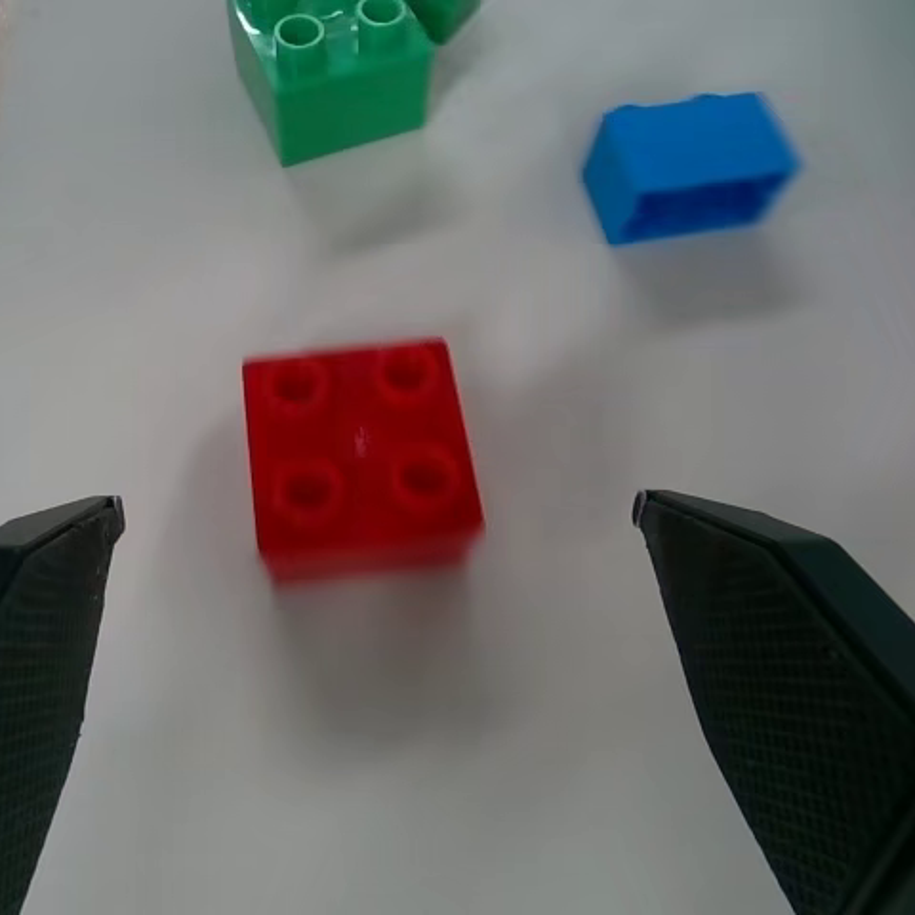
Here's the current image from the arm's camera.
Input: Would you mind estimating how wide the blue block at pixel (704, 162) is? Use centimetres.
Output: 2.4
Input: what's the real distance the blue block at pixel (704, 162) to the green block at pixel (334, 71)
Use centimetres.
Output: 7.1
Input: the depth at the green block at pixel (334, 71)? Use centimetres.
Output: 14.2
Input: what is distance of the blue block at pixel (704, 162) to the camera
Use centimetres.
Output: 13.8
